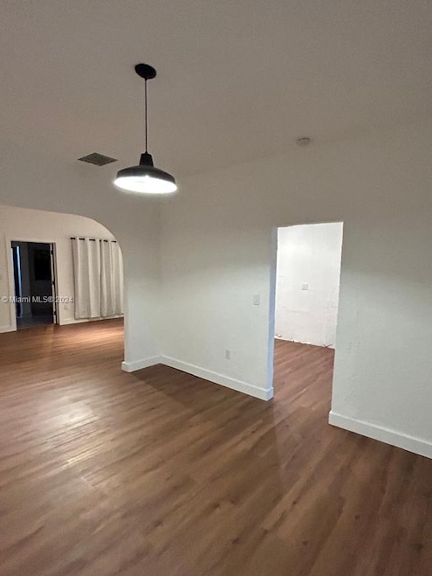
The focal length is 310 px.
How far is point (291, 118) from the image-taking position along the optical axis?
254cm

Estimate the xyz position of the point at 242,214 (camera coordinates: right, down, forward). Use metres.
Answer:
(0.33, -0.86, 3.72)

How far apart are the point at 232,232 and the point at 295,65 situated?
6.80ft

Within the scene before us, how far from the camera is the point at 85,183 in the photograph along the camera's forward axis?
4064 millimetres

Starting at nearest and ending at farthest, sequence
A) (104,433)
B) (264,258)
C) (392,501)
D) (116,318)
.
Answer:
(392,501)
(104,433)
(264,258)
(116,318)

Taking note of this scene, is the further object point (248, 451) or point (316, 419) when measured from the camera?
point (316, 419)

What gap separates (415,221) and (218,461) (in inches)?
102

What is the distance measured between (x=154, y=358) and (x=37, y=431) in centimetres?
205

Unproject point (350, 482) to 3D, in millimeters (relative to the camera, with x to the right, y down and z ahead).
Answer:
(1023, 1479, 2216)

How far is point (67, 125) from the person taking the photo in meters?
2.88

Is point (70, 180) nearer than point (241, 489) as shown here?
No

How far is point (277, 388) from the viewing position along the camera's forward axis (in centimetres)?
398

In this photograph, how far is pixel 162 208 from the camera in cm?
475

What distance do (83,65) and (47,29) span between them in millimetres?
288

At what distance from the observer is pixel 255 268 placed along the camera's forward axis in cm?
364

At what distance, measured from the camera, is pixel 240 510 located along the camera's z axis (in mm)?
1998

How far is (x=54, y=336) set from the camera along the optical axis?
7.02m

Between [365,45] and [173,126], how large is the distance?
1617 millimetres

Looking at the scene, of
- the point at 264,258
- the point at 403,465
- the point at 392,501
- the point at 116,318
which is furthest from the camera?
the point at 116,318

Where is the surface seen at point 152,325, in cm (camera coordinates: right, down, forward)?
(-97, 60, 488)

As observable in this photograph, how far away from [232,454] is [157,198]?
3.59 meters

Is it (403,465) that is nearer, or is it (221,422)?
(403,465)

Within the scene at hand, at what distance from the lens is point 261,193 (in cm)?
352
